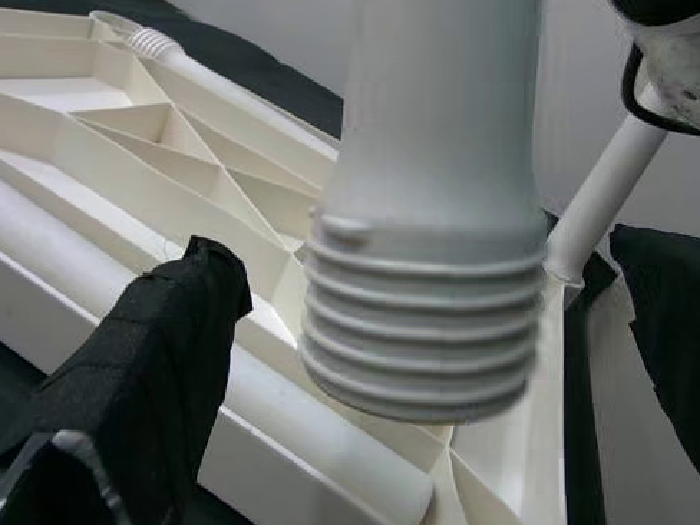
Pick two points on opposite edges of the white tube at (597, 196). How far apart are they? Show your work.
Actual size ≈ 4.1 cm
Edges: (580, 187), (619, 209)
Size in the image = sqrt((619 - 580)^2 + (209 - 187)^2) = 45 px
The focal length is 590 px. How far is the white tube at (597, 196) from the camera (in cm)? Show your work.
Distance from the camera = focal length * actual size / size in the image = 590 * 4.1 / 45 = 53.8 cm
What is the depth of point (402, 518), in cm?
20.1
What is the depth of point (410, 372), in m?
0.091
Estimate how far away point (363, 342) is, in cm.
9.3
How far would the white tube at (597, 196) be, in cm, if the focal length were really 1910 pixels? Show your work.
Distance from the camera = focal length * actual size / size in the image = 1910 * 4.1 / 45 = 174.0 cm
